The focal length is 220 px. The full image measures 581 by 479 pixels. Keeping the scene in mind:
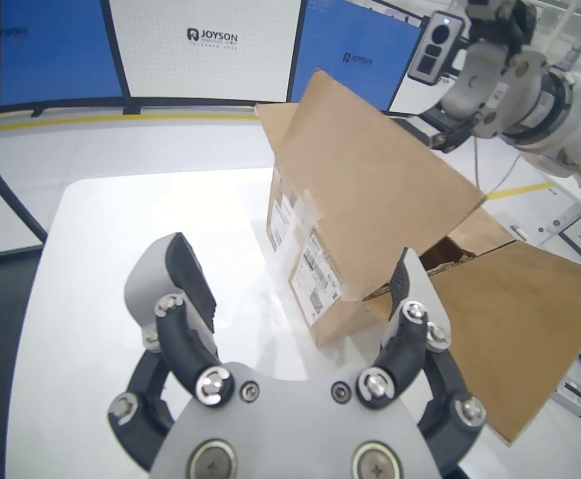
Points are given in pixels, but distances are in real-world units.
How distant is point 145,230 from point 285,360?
32.3 centimetres

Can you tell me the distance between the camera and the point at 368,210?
0.598 feet

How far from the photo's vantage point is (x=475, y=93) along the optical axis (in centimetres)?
15.6

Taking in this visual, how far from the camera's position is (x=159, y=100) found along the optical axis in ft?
6.223

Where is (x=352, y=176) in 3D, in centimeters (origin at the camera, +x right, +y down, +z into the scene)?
(5.1, -5.7, 19.5)

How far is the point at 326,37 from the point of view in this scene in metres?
1.960

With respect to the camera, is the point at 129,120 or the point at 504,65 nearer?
the point at 504,65

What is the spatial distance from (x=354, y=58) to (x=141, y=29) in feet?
6.394

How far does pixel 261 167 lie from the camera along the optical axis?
1.697m

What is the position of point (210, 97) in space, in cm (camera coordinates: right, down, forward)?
(-82.6, -136.9, 203.4)

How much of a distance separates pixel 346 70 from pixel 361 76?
0.714 feet

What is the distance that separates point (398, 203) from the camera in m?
0.162

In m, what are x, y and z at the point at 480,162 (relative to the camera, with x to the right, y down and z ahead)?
(2.396, -1.010, 2.701)

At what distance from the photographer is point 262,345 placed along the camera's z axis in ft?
0.980

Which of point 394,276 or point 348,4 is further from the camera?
point 348,4

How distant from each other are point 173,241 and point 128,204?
422 mm

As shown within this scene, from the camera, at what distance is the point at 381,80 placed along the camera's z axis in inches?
98.23

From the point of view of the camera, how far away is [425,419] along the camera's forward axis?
0.216 feet

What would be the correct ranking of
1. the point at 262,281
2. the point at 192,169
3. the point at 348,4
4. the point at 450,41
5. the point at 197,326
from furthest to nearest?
the point at 348,4
the point at 192,169
the point at 262,281
the point at 450,41
the point at 197,326

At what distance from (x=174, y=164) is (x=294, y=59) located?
155.2 cm

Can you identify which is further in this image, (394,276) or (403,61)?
(403,61)

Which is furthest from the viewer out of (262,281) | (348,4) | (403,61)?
(403,61)

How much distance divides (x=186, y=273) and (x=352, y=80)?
299.9 cm
